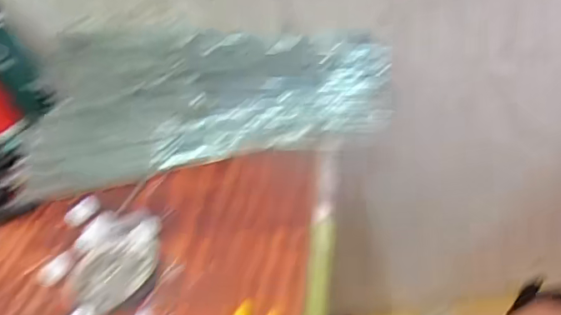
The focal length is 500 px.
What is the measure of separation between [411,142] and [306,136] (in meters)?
0.291

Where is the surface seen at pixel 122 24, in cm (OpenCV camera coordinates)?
(-24.9, -21.1, 79.1)

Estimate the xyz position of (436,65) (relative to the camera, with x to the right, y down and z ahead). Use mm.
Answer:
(241, -143, 754)

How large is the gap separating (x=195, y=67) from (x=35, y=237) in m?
0.286

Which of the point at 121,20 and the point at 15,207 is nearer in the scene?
the point at 15,207

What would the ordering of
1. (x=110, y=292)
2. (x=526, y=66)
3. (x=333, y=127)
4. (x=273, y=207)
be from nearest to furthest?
(x=110, y=292), (x=273, y=207), (x=333, y=127), (x=526, y=66)

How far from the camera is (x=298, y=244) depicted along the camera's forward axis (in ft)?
1.617

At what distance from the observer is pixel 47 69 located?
727mm

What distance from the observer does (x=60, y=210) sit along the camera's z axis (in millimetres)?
602

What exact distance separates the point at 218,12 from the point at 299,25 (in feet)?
0.420

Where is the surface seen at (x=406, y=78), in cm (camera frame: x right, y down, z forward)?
(19.8, -12.4, 76.9)

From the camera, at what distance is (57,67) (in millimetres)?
727

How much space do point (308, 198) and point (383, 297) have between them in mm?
611

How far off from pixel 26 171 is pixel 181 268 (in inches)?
11.96

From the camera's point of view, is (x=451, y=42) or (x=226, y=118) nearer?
(x=226, y=118)

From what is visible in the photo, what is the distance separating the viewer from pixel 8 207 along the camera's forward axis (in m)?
0.615

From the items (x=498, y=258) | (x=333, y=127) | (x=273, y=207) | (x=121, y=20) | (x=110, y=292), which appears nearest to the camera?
(x=110, y=292)

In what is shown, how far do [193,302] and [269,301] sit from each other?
72 mm

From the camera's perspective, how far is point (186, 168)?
602 millimetres

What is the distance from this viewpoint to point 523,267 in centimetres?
99.5

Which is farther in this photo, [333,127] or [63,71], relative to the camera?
[63,71]

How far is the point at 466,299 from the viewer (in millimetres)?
1058

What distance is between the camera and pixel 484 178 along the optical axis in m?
0.883
